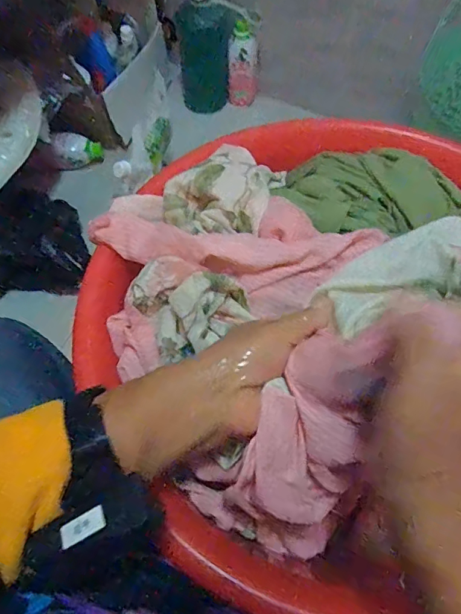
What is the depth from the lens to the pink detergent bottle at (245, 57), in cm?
103.0
